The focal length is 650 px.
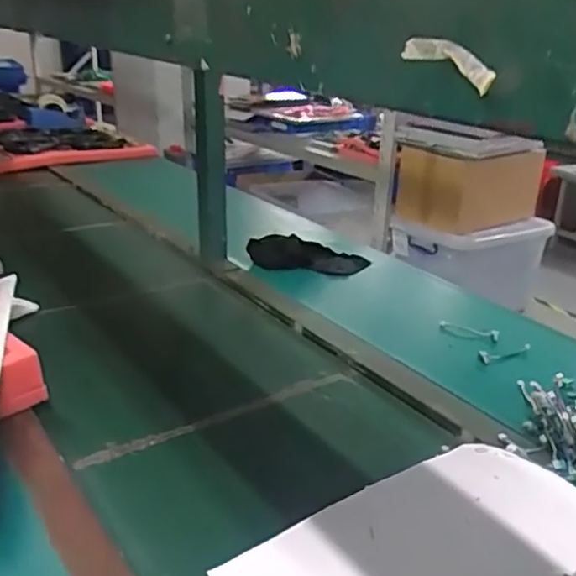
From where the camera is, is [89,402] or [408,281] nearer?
[89,402]

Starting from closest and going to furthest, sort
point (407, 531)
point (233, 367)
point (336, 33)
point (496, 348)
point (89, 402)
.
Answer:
point (336, 33), point (407, 531), point (89, 402), point (233, 367), point (496, 348)

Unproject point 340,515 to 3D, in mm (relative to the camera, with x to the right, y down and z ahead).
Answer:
(46, 202, 563)

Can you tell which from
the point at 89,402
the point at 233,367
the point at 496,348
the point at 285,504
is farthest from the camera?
the point at 496,348

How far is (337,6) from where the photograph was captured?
21.8 cm

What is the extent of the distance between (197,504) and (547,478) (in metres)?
0.36

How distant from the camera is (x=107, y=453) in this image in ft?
2.39

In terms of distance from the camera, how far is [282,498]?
0.67 m

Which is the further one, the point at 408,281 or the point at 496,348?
the point at 408,281

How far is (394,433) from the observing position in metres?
0.77

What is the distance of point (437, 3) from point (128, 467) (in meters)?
0.64

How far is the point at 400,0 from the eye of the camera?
7.53 inches

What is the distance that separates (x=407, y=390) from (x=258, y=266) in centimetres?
50.8

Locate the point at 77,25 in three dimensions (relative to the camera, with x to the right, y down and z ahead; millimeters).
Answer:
(-123, -154, 404)

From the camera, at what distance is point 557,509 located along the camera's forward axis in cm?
59.1

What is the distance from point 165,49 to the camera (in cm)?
30.6

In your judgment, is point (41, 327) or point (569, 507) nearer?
point (569, 507)

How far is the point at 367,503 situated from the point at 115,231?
1067 mm

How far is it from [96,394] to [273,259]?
53.9 cm

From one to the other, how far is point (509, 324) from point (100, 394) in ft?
2.25

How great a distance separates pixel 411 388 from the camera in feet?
2.80

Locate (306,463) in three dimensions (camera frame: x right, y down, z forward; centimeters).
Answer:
(2.1, 19.5, 71.3)

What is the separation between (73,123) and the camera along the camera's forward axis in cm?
235.8
